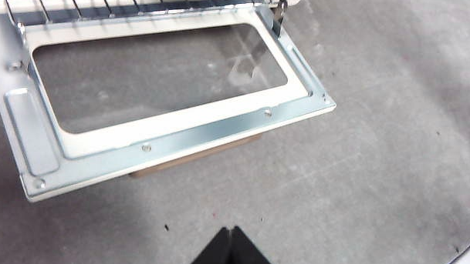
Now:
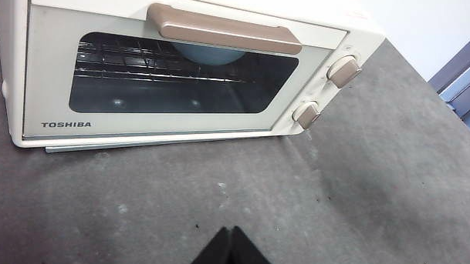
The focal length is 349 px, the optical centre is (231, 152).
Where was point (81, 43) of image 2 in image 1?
out of view
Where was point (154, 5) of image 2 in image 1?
out of view
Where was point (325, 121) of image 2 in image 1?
out of view
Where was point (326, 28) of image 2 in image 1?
out of view
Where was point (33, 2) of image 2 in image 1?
out of view
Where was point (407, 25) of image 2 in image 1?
out of view
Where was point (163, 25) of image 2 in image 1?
out of view
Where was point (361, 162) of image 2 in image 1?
[368, 33]
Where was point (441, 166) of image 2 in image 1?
[458, 33]
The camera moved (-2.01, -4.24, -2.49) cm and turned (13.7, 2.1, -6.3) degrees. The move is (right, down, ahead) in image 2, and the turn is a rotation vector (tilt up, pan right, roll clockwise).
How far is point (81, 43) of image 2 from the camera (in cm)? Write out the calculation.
In image 1: out of view, so can't triangulate
Depth ~ 25.8 cm
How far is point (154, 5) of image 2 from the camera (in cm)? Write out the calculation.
In image 1: out of view, so can't triangulate
Depth ~ 24.9 cm
